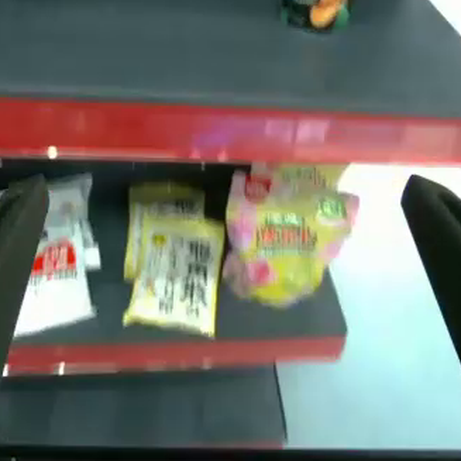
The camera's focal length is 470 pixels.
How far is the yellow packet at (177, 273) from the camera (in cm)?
72.3
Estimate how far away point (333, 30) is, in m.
0.426
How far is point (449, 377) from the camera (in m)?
1.351
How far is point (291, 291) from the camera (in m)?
0.714
